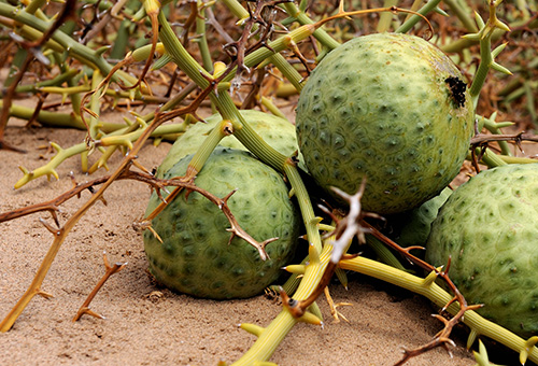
Straight-line distance, the leafless stem at 98,287 to the large green nara fruit at 384,120: 272 mm.
The longest side of the leafless stem at 98,287 is approximately 57 mm.
The true width of the large green nara fruit at 384,120 is 147 mm.
